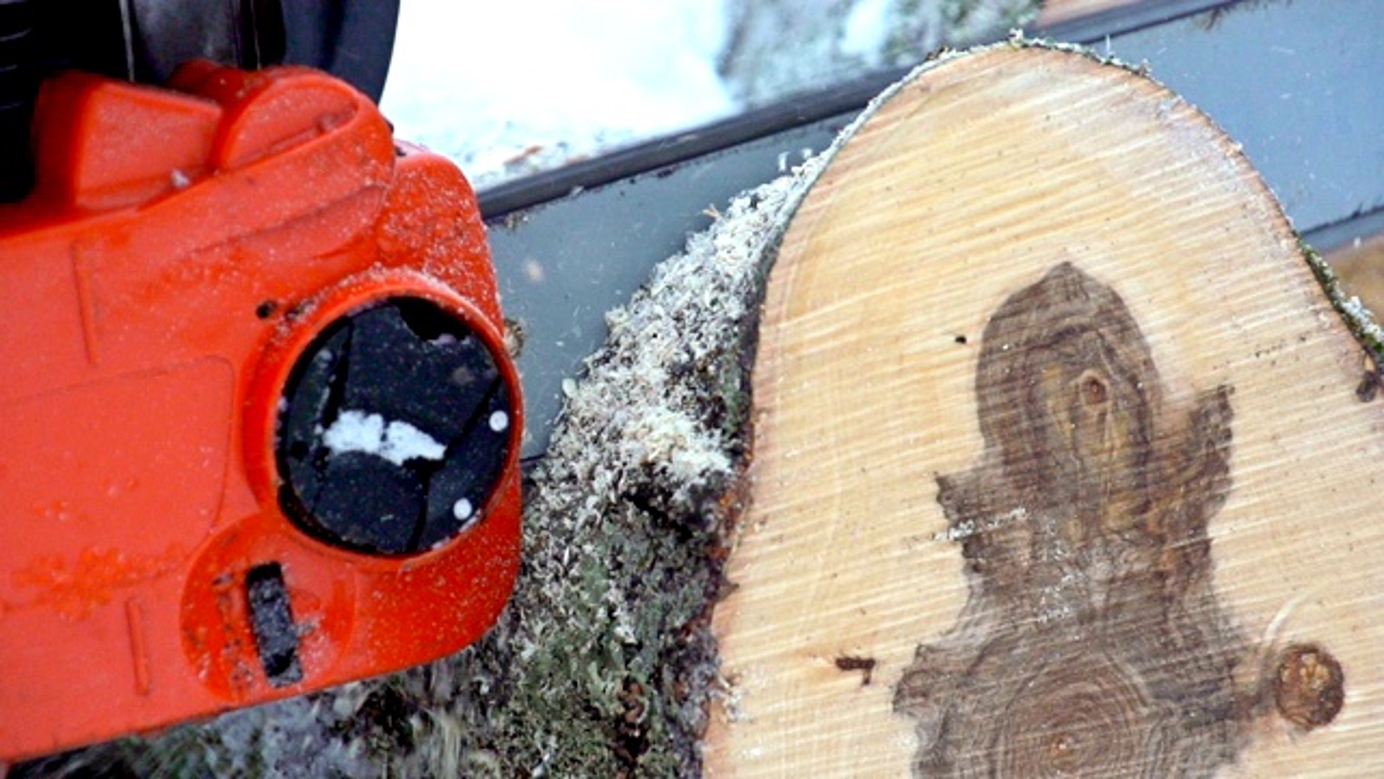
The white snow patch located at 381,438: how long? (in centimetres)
about 3.0 cm
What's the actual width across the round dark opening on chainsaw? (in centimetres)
about 6.2 cm
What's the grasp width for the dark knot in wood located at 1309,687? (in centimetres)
about 1.9 cm
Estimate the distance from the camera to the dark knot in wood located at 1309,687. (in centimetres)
about 63.9 cm
